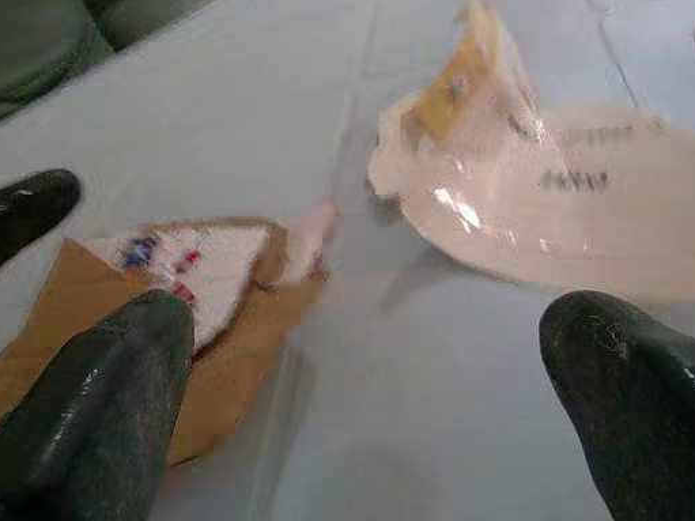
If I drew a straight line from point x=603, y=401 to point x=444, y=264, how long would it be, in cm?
8.6 centimeters
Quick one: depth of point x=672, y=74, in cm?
20.2 centimeters
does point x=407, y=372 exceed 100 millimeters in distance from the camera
yes
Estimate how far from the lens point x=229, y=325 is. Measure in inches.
6.6 inches
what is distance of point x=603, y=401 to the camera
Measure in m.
0.082 meters
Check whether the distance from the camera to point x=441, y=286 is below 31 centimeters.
yes
